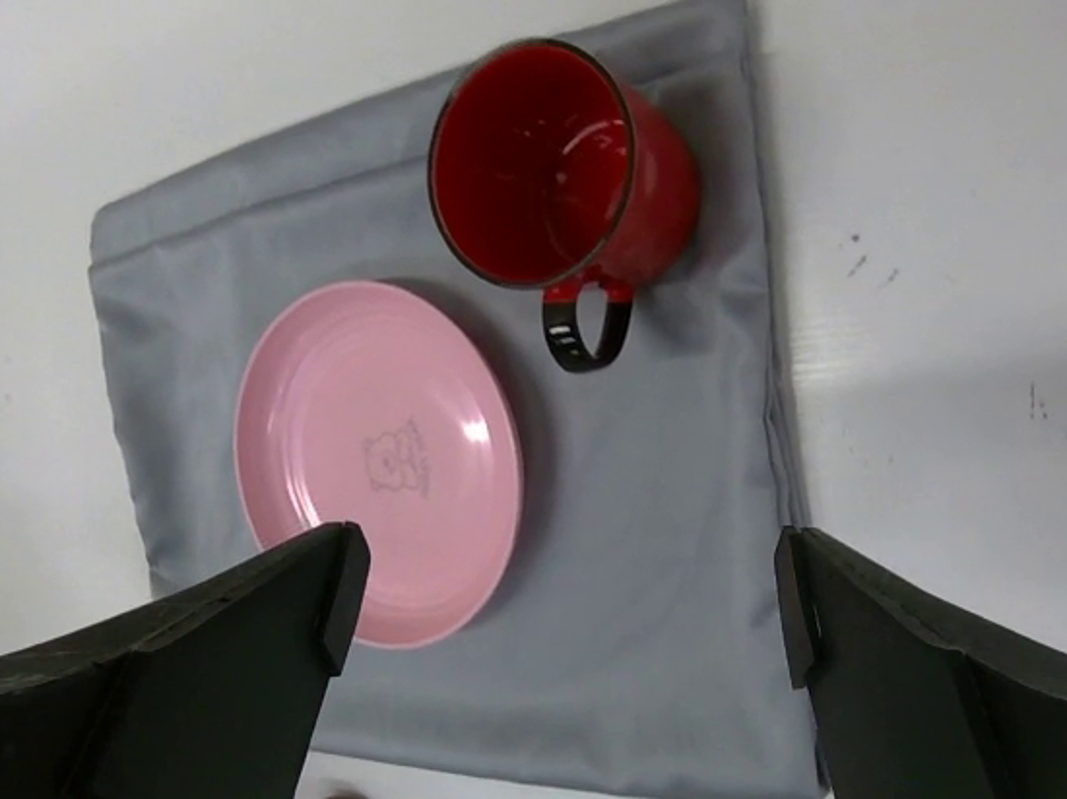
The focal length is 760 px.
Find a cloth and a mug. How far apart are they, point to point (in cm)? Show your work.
Cloth: pixel (621, 668), depth ≈ 38.2 cm
Mug: pixel (565, 187), depth ≈ 35.5 cm
Gap in the image plane ≈ 23.4 cm
Depth gap = 38.2 - 35.5 = 2.7 cm
Total distance = √(gap in the image plane² + depth gap²) = √(23.4² + 2.7²) = 23.6 cm
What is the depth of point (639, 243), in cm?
29.2
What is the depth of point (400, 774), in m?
0.46
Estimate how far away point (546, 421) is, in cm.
38.4
